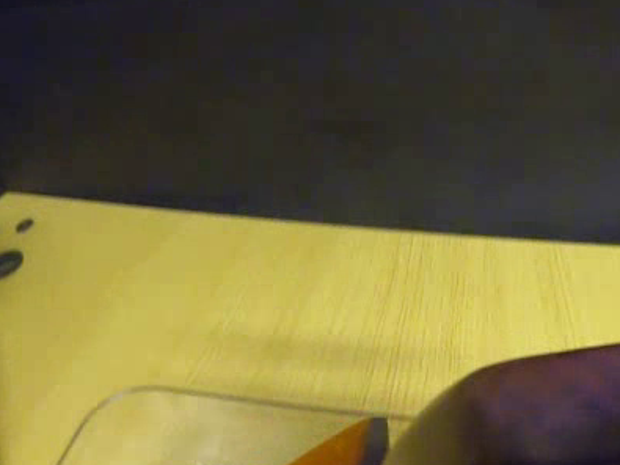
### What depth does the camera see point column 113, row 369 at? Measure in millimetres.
363

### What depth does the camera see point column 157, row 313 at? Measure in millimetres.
416

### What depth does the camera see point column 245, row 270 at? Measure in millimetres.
454

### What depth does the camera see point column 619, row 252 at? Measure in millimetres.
421

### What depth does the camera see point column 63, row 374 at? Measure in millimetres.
360

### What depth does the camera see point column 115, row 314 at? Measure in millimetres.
417

